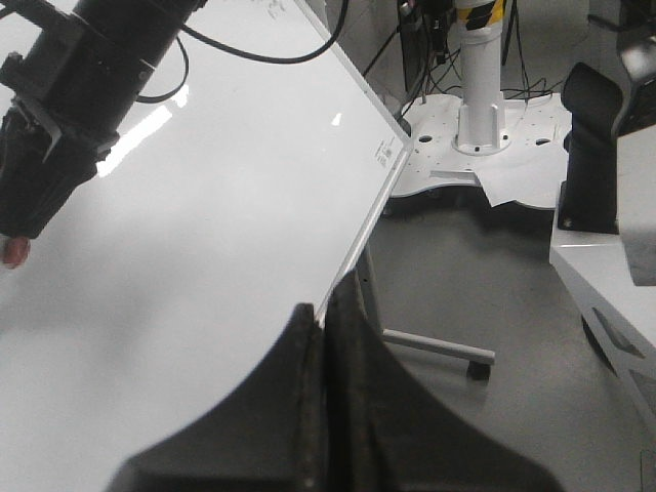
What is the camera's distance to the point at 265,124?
23.91 inches

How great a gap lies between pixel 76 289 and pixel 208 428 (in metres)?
0.40

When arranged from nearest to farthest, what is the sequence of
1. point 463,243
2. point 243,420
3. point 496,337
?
1. point 243,420
2. point 496,337
3. point 463,243

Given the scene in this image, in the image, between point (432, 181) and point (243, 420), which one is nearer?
point (243, 420)

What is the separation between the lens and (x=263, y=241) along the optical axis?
0.56 meters

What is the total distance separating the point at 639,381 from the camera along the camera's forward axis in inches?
19.84

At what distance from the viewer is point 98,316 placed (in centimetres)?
42.1

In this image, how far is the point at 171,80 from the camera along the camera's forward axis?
1.750 ft

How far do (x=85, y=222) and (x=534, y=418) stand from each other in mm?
1132

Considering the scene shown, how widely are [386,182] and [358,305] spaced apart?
649 millimetres

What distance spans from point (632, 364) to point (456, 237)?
4.109 feet

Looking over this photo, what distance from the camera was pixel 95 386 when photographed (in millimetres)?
406

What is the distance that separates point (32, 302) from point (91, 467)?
0.442ft

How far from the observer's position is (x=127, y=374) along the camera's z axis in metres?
0.42

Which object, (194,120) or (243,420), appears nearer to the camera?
(243,420)

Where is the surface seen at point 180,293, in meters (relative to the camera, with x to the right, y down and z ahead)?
(-0.140, 0.066, 0.475)

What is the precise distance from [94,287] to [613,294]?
18.62 inches

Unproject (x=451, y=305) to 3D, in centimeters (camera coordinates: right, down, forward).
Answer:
(36.8, 24.8, 151.3)

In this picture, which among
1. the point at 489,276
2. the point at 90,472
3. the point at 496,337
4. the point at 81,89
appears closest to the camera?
the point at 81,89

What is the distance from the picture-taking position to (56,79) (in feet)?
0.97

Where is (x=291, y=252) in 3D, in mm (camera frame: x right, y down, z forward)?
(-43, 34, 581)

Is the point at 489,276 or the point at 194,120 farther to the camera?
the point at 489,276

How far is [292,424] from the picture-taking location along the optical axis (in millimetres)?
71
